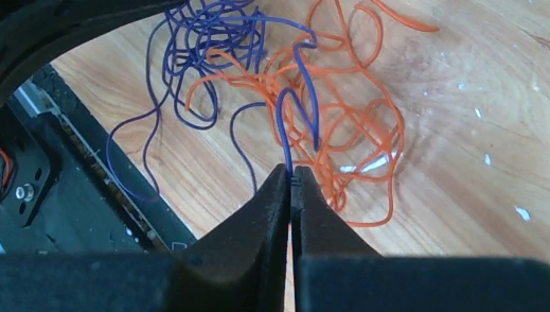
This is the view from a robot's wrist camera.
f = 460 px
### Seen from the camera, which is farther off, pixel [172, 123] or pixel [364, 44]? Format: JSON
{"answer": "pixel [172, 123]"}

### Pixel [241, 87] or pixel [464, 187]: which one is farther away from the camera? Format: JSON
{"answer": "pixel [241, 87]"}

### From the camera, how far is pixel [428, 59]? Report lengths in cm. Format: JSON
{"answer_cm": 20.5}

### camera to pixel [51, 94] distance pls
Report lengths in cm. Format: JSON
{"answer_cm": 40.1}

